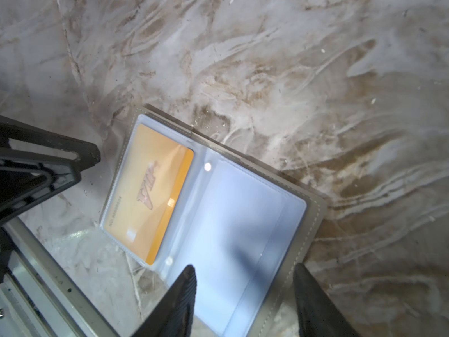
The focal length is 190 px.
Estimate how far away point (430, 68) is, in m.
0.095
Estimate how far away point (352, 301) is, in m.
0.102
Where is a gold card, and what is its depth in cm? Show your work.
Pixel: (154, 169)
Edges: (125, 245), (166, 136)
Apparent size = √((166 - 125)² + (245 - 136)²) = 116 px
True size ≈ 8.6 cm
Depth = focal length × true size / apparent size = 190 × 8.6 / 116 = 14.1 cm
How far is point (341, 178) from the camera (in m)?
0.107
